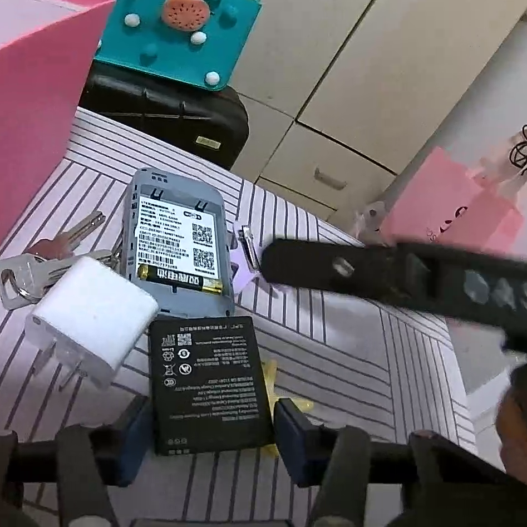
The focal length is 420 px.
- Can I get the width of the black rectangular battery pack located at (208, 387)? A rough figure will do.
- I'd say 5 cm.
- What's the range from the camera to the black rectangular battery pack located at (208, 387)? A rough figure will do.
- Depth: 17 cm.
